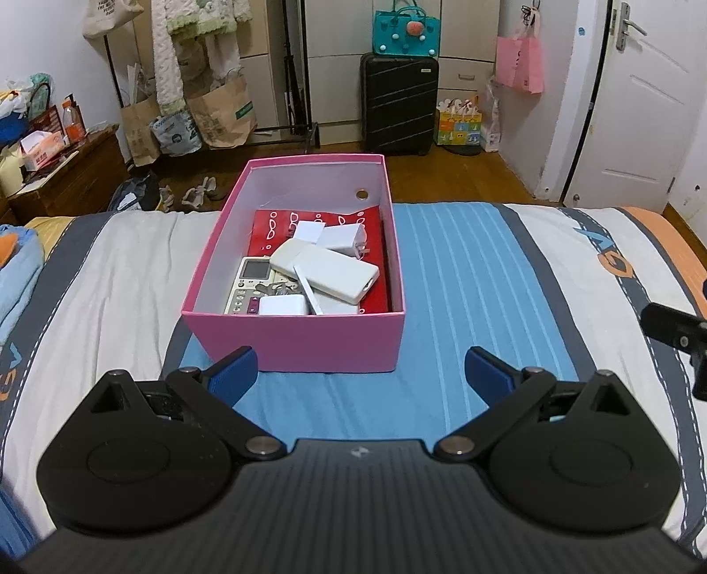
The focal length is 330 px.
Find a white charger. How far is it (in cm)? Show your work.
Position in the image: (340, 241)
Opposite edges: (322, 229), (366, 243)
Span in the image = √((366 - 322)² + (243 - 229)²) = 46 px
Actual span ≈ 6.4 cm
Distance = focal length · actual span / span in the image = 330 · 6.4 / 46 = 45.9 cm
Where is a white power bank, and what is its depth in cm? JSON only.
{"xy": [324, 274], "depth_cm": 38.5}
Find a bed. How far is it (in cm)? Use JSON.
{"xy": [464, 274], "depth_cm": 43.8}
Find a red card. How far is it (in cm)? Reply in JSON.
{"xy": [274, 225], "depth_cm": 49.0}
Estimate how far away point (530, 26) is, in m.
1.01
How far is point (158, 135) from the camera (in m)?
1.22
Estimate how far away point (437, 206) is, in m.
0.56
